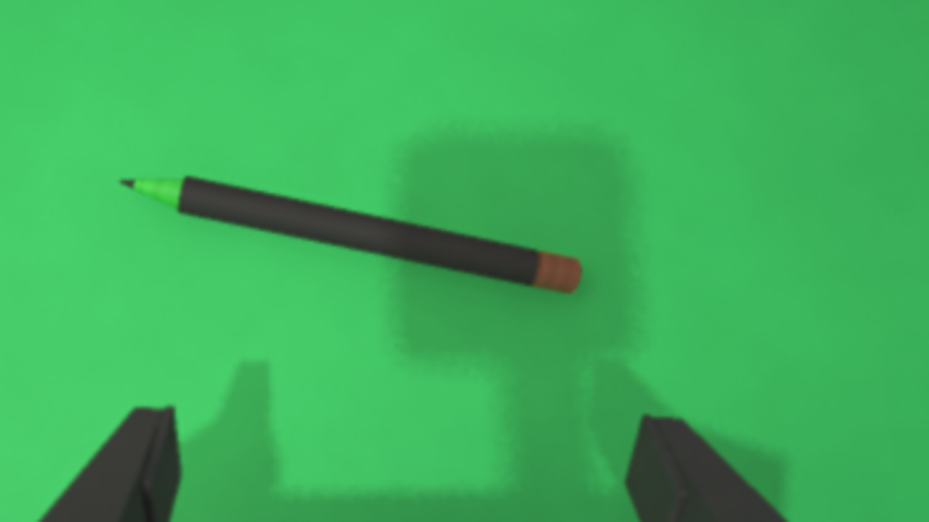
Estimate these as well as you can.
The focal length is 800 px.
find the forward offset of the pen from the fingertips along the gripper's axis
[centimeters] -> 8.1
find the forward offset of point (86, 317) from the fingertips along the gripper's axis
[centimeters] -> 6.3
To center the gripper on point (86, 317), go left or right? -> left
